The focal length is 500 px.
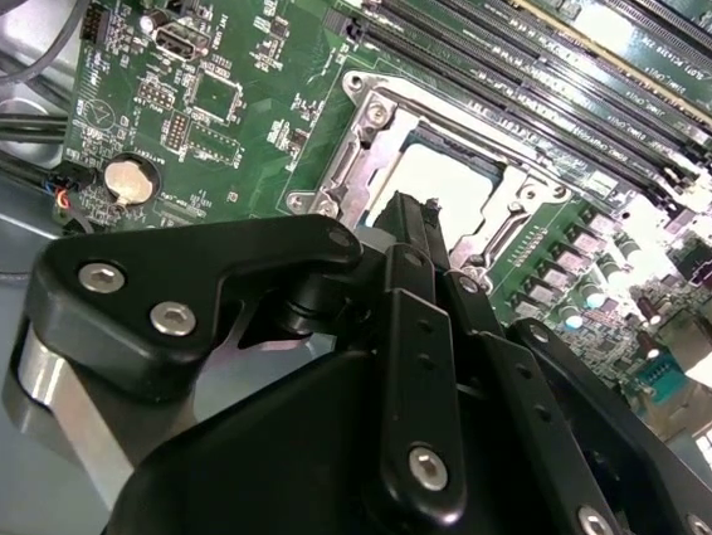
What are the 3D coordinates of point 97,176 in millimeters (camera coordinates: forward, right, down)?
(214, -111, -39)

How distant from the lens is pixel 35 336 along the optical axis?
0.236ft

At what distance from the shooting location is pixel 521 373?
0.093m

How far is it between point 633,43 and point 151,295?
0.179 m

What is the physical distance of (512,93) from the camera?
18.0 cm

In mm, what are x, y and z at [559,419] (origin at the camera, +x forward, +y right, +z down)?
(83, 34, 26)

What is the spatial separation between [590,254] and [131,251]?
196mm

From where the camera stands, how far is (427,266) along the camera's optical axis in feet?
0.396

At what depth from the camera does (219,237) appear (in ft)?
0.306

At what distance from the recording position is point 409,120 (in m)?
0.183

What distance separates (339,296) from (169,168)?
13.3 cm

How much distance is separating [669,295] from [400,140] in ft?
0.490

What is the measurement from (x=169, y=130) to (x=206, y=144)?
1.6 cm

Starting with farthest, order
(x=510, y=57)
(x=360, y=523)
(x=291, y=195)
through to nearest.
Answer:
(x=291, y=195) → (x=510, y=57) → (x=360, y=523)

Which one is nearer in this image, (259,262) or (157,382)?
(157,382)

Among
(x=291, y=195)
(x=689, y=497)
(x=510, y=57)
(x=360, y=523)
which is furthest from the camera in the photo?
(x=291, y=195)

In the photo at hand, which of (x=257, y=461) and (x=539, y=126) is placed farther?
(x=539, y=126)

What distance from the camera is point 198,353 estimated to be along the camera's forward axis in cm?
7.0

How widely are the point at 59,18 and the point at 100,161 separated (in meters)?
0.055

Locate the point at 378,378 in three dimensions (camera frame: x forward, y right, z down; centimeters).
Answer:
(7.9, 0.4, 1.8)

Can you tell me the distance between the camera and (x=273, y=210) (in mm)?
217

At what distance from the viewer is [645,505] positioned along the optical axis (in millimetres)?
84
